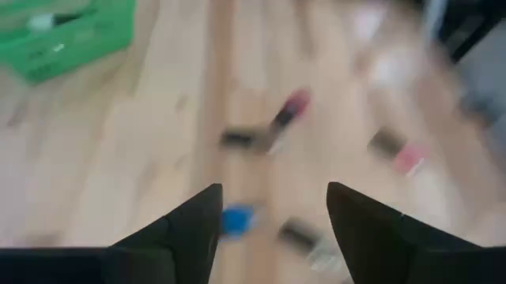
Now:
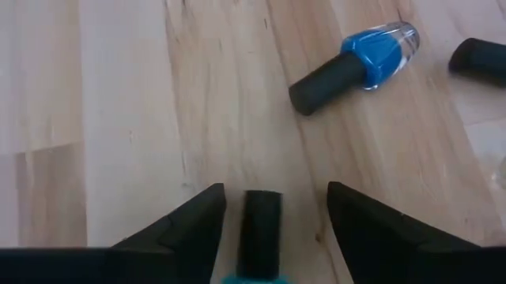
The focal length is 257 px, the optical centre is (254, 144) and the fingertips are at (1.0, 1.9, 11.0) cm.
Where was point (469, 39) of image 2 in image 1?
[288, 219]
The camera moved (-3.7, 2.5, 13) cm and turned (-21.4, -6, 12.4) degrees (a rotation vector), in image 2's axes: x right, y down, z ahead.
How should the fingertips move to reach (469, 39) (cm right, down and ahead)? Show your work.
Same point in image 1: (288, 219)
Lens distortion: small
With the camera's turn undone = (288, 219) rotated by (21.4, 6, -12.4) degrees = (319, 110)
Parallax in x = 319 - 469 = -150 px
Pixels from centre = 319 - 254 = 65 px
Depth = (focal length * move right - pixels from centre * move ahead) / parallax = (257 * (-3.7) - 65 * 13) / (-150) = (-950.9 - 845) / (-150) = -1795.9 / (-150) = 12.0 cm
Right of the camera: about 10.2 cm
Down from the camera: about -5.0 cm
From the fingertips = (right, down, depth) - fingertips = (10.2, -5.0, 12.0) - (1.0, 1.9, 11.0) = (9.2, -6.9, 1.0) cm
Between the fingers? no
